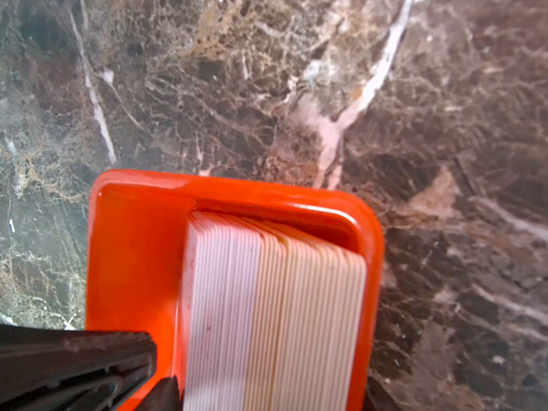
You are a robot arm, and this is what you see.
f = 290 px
shift to point the jaws at the credit cards at pixel (270, 318) = right by 0.3 centimetres, then up by 3.6 centimetres
the credit cards at pixel (270, 318) z-depth = 7.3 centimetres
